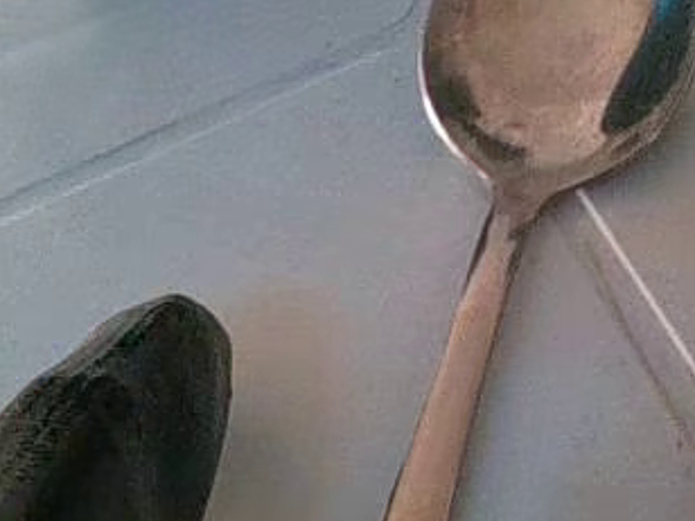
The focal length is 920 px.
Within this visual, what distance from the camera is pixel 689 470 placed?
95 millimetres

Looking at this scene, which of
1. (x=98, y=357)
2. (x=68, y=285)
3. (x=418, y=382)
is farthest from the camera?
(x=68, y=285)

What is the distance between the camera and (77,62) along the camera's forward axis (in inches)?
6.29

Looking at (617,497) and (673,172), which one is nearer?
(617,497)

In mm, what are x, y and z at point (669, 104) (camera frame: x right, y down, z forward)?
(42, -20, 117)

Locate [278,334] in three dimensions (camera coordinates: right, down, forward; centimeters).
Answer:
(-0.8, 0.9, 11.4)

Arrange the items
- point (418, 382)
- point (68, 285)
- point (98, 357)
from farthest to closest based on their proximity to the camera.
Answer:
point (68, 285) > point (418, 382) > point (98, 357)

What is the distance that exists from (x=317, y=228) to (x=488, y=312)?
0.027 m

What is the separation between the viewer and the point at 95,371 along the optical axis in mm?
78

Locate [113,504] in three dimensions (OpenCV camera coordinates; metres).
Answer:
(-0.018, 0.019, 0.073)

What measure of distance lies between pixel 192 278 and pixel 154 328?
0.034 m

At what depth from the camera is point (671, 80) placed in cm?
11.7

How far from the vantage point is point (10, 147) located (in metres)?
0.149

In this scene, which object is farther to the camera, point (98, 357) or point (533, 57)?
point (533, 57)

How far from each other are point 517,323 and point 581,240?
1.5 cm

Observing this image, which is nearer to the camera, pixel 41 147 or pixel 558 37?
pixel 558 37

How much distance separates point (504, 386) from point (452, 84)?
0.043 m

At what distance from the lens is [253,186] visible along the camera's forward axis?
0.131 metres

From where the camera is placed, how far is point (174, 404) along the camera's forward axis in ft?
0.284

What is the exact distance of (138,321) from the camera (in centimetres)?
9.1

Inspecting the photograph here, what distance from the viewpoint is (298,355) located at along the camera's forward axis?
0.111 meters

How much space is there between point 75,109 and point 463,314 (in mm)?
77
